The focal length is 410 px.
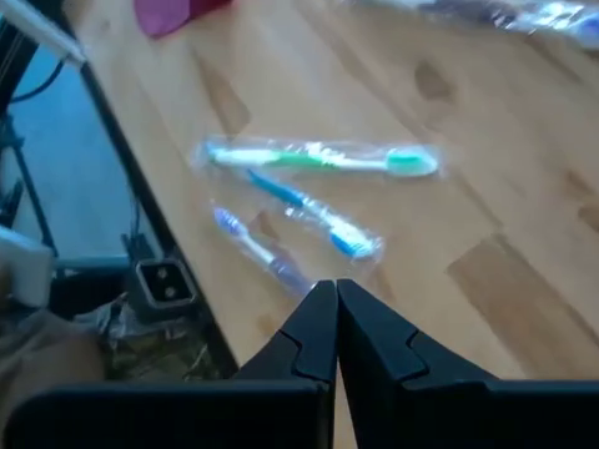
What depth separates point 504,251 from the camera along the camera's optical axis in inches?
9.01

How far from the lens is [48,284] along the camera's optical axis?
0.631 metres

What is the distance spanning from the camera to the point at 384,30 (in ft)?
0.905

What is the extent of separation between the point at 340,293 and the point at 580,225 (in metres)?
0.182

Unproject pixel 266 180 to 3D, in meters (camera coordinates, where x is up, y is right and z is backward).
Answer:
(0.035, -0.026, -0.316)

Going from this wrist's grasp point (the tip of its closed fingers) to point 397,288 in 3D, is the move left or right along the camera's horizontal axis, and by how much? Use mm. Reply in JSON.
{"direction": "right", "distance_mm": 52}

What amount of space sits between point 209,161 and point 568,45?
10.65 inches

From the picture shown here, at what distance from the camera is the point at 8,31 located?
0.540 meters

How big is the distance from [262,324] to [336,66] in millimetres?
204

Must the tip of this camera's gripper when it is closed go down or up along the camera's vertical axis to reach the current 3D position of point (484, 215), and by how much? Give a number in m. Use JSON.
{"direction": "up", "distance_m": 0.024}

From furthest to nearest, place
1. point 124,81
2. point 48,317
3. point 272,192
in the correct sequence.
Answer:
1. point 48,317
2. point 124,81
3. point 272,192

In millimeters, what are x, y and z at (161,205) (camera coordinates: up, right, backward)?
(19, -132, -389)

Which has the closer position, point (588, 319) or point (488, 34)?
point (588, 319)

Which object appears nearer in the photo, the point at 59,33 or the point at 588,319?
the point at 588,319

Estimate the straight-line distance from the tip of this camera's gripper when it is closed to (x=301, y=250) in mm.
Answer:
191

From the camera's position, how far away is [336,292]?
9.5 centimetres

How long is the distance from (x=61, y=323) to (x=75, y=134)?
152.2cm

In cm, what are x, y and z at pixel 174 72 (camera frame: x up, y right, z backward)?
(14.7, -12.1, -39.1)

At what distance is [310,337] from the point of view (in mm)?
71

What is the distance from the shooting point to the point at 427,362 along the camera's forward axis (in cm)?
6.2

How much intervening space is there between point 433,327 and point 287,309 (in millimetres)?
109

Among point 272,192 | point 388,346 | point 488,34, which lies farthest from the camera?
point 272,192

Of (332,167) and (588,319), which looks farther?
(332,167)

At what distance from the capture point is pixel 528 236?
0.732 feet

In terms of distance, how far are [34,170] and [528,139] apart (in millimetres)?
2379

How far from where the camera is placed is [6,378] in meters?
0.551

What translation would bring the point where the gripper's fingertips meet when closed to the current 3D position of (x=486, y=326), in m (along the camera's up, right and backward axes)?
(-0.041, 0.096, -0.123)
